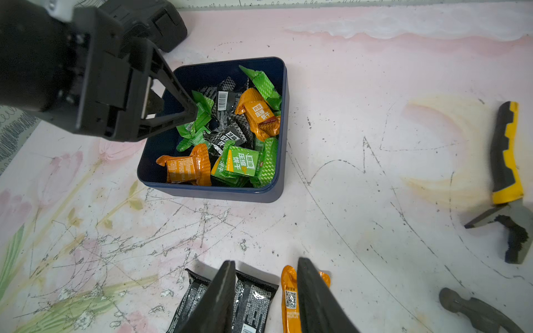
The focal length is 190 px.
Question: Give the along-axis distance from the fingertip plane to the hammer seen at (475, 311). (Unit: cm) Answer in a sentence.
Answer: In the gripper's forward direction, the gap from the tips to the hammer seen at (475, 311) measures 3.3 centimetres.

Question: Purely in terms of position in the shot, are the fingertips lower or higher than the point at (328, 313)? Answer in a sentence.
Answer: In the shot, the fingertips appear higher than the point at (328, 313).

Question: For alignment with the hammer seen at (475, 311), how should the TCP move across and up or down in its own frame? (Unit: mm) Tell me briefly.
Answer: Shift 188 millimetres right and 96 millimetres down.

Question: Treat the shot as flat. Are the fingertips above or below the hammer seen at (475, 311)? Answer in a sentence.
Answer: In the shot, the fingertips are above the hammer seen at (475, 311).

